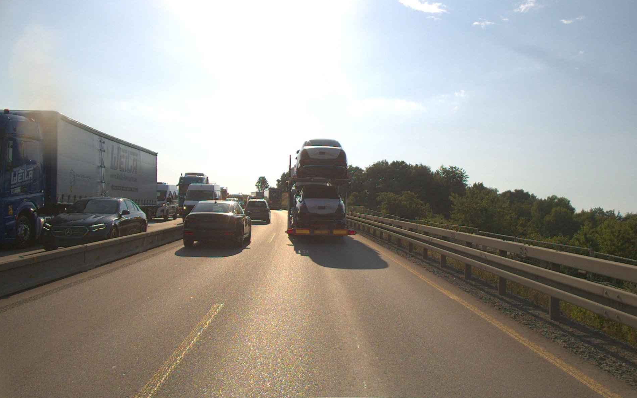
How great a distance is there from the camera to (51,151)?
1748cm

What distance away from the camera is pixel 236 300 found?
8366 mm

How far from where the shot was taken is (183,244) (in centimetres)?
1660

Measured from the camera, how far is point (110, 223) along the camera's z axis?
1535 cm

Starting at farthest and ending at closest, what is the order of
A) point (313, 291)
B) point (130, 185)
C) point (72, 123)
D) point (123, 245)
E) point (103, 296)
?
point (130, 185) → point (72, 123) → point (123, 245) → point (313, 291) → point (103, 296)

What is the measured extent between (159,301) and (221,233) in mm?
7825

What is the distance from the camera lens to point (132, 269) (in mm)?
11530

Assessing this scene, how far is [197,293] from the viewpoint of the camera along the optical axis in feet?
29.1

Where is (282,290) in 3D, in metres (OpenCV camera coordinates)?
(-0.62, 1.51, 9.40)

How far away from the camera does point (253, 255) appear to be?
49.8ft

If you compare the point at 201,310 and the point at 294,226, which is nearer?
the point at 201,310

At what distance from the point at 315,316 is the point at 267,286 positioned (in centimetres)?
248

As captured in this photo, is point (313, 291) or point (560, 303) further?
point (313, 291)

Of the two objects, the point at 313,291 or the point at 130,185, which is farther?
the point at 130,185

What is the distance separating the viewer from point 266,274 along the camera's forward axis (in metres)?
11.2

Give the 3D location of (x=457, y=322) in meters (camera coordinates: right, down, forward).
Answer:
(1.76, 1.50, 6.87)

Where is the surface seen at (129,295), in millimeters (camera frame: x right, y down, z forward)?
(-2957, 1437, 8544)

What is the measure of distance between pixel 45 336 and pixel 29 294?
2.98 meters

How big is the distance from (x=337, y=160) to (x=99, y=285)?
11.0m

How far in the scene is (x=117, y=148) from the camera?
23.7 metres

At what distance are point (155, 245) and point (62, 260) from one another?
6515 millimetres

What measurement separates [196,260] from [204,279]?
3217 millimetres

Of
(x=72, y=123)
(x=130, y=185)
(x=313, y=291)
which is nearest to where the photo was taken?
(x=313, y=291)
